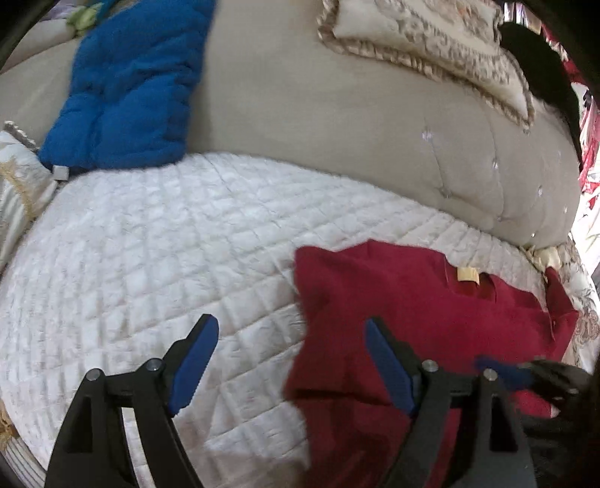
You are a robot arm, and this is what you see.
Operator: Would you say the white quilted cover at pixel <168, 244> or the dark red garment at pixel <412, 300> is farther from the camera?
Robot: white quilted cover
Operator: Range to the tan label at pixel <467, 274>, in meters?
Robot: 0.236
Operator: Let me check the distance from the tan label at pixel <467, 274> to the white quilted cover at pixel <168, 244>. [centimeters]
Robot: 37.0
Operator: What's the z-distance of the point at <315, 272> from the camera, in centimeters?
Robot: 19.1
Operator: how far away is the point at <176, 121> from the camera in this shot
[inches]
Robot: 12.7
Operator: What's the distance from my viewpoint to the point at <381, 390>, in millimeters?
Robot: 128
